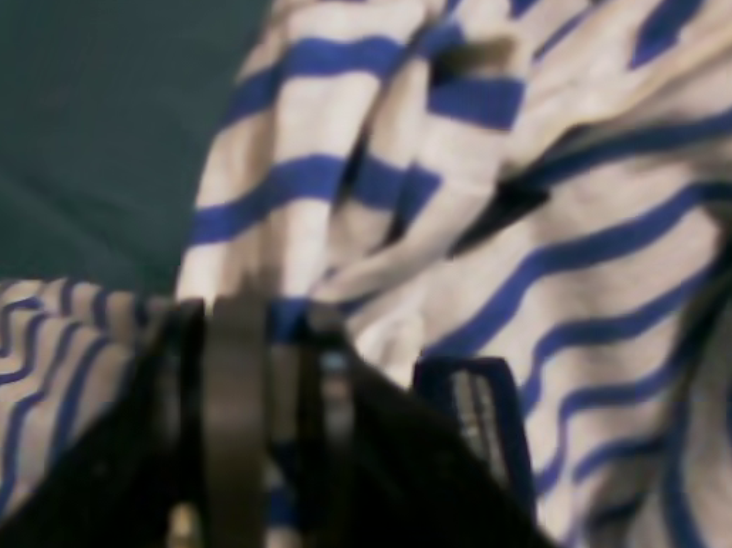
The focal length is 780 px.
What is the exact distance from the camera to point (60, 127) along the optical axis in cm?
37.9

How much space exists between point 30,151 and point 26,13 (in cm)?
10.6

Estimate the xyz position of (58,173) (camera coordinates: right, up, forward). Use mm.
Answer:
(-147, 48, 365)

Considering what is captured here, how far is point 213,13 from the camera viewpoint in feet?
1.17

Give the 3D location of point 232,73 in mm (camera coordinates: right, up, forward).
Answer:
(-57, 83, 333)

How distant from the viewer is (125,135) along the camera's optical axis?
1.160ft

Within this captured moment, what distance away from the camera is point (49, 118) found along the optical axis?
15.24 inches

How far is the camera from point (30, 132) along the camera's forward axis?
1.277ft

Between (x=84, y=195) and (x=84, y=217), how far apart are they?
0.01m

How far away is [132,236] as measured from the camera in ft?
1.06

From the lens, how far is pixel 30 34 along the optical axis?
42.8 cm

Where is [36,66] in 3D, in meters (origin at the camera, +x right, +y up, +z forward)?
(-0.177, 0.110, 0.412)

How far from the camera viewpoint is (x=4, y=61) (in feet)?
1.41

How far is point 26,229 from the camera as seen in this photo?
0.36 metres
